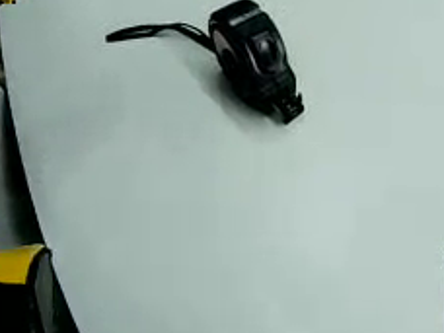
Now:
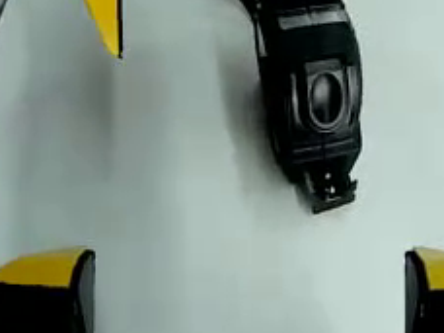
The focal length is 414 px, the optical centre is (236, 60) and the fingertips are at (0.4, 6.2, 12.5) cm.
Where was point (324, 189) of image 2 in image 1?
[285, 108]
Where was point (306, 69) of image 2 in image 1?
[252, 39]
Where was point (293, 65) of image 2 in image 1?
[244, 39]
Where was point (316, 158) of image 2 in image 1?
[274, 91]
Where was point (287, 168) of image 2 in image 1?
[258, 106]
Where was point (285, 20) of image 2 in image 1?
[232, 21]
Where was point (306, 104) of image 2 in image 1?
[259, 58]
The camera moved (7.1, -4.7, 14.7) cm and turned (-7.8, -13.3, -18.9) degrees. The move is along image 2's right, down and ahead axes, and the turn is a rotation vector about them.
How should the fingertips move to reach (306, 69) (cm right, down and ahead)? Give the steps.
Match in image 1: (252, 39)
Lens distortion: small
Without the rotation = (252, 39) rotated by (7.8, 13.3, 18.9) degrees = (366, 4)
Disparity in y = 4 - 69 = -65 px
Pixels from centre = 4 - 60 = -56 px
Depth = (focal length * move down - pixels from centre * move ahead) / disparity = (414 * (-4.7) - (-56) * 14.7) / (-65) = (-1945.8 - (-823.2)) / (-65) = -1122.6 / (-65) = 17.3 cm
Right of the camera = (x - centre x) * depth / focal length = (306 - 236) * 17.3 / 414 = 2.9 cm
Down from the camera = (y - centre y) * depth / focal length = (69 - 60) * 17.3 / 414 = 0.4 cm
From the fingertips = (right, down, depth) - fingertips = (2.9, 0.4, 17.3) - (0.4, 6.2, 12.5) = (2.5, -5.8, 4.8) cm
Between the fingers? no
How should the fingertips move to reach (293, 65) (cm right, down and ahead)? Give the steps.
Match in image 1: (244, 39)
Lens distortion: small
Without the rotation = (244, 39) rotated by (7.8, 13.3, 18.9) degrees = (358, 1)
Disparity in x = 358 - 293 = 65 px
Pixels from centre = 358 - 236 = 122 px
Depth = (focal length * move right - pixels from centre * move ahead) / disparity = (414 * 7.1 - 122 * 14.7) / 65 = (2939.4 - 1793.4) / 65 = 1146 / 65 = 17.6 cm
Right of the camera = (x - centre x) * depth / focal length = (293 - 236) * 17.6 / 414 = 2.4 cm
Down from the camera = (y - centre y) * depth / focal length = (65 - 60) * 17.6 / 414 = 0.2 cm
From the fingertips = (right, down, depth) - fingertips = (2.4, 0.2, 17.6) - (0.4, 6.2, 12.5) = (2.0, -6.0, 5.1) cm
Between the fingers? no
